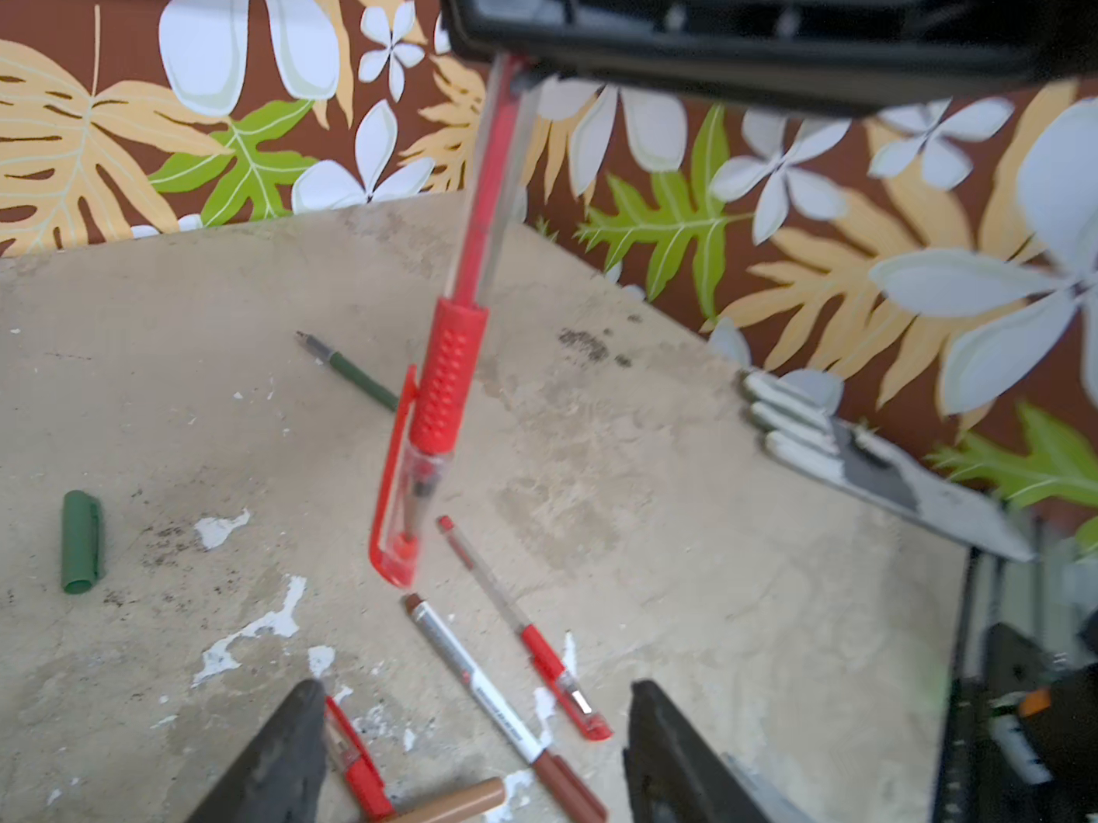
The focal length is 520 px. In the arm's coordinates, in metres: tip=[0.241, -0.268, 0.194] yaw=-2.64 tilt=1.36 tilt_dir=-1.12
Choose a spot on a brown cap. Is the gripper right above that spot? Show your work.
Brown cap: at (580, 802)
Spot straight below the gripper: below the image
Error right in the image ≈ 0.091 m
Error up in the image ≈ 0.041 m
Image right, in the arm's axes = (cos(yaw), sin(yaw)) = (cos(-2.64), sin(-2.64)) = (-0.877, -0.481)
Image up, in the arm's axes = (-sin(yaw), cos(yaw)) = (0.481, -0.877)
Move = error right · image right + error up · image up = 0.091 · (-0.877, -0.481) + 0.041 · (0.481, -0.877) = (-0.060, -0.080) m
New position = tip + move = (0.241, -0.268) + (-0.060, -0.080) = (0.181, -0.348) m
Distance to move = √((-0.060)² + (-0.080)²) = 0.100 m
Lined up (within 0.02 m)? 0.100 ≥ 0.02, so no
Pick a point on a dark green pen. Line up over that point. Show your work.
Dark green pen: at (316, 346)
Spot straight below the gripper: below the image
Error right in the image ≈ -0.099 m
Error up in the image ≈ 0.331 m
Image right, in the arm's axes = (cos(yaw), sin(yaw)) = (cos(-2.64), sin(-2.64)) = (-0.877, -0.481)
Image up, in the arm's axes = (-sin(yaw), cos(yaw)) = (0.481, -0.877)
Move = error right · image right + error up · image up = -0.099 · (-0.877, -0.481) + 0.331 · (0.481, -0.877) = (0.246, -0.243) m
New position = tip + move = (0.241, -0.268) + (0.246, -0.243) = (0.487, -0.511) m
Distance to move = √(0.246² + (-0.243)²) = 0.346 m
Lined up to begin with (within 0.02 m)? 0.346 ≥ 0.02, so no
